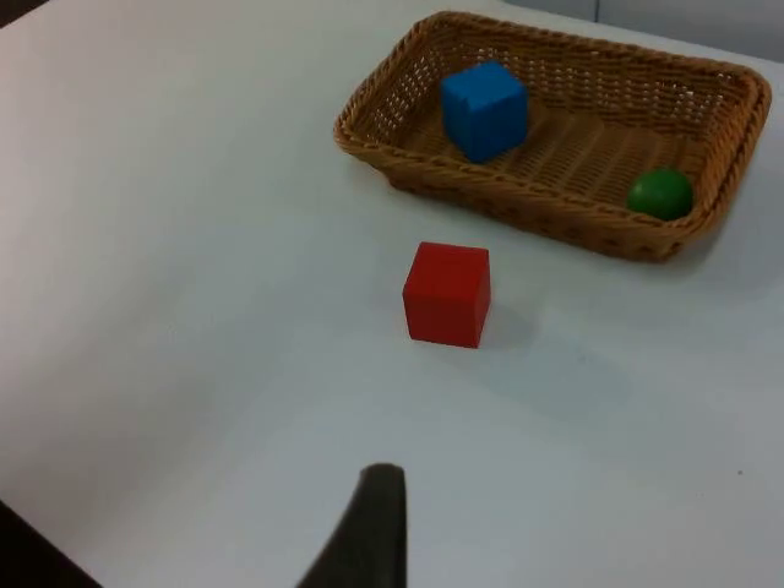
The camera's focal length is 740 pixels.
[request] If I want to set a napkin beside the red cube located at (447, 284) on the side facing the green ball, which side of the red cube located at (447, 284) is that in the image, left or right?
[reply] right
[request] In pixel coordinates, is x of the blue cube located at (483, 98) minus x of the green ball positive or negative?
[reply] negative
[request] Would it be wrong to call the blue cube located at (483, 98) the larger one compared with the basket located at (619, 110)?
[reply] yes
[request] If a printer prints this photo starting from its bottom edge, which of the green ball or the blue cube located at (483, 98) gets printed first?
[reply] the green ball
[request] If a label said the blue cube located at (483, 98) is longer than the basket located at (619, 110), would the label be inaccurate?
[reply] yes
